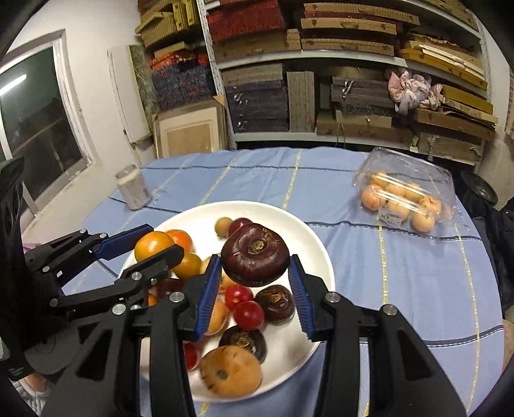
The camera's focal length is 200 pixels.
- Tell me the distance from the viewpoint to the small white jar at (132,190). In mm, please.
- 366 millimeters
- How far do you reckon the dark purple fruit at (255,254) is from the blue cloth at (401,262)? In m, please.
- 0.210 meters
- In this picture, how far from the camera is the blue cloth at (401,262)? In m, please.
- 0.196 meters
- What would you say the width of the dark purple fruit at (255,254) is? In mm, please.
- 42 millimeters
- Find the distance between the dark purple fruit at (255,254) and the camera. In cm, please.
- 11.6 centimeters
